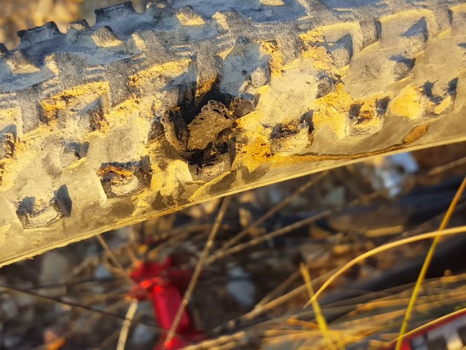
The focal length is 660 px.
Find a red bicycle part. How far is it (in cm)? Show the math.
Pixel: (166, 302)
Endpoints: (150, 261), (182, 346)
Size in pixels = sqrt((182 - 150)^2 + (346 - 261)^2) = 91 px
Real size: about 6.5 cm
Depth = focal length * real size / size in pixels = 660 * 6.5 / 91 = 47.1 cm
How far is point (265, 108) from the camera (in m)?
0.305
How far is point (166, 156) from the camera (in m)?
0.305
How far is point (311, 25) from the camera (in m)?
0.304
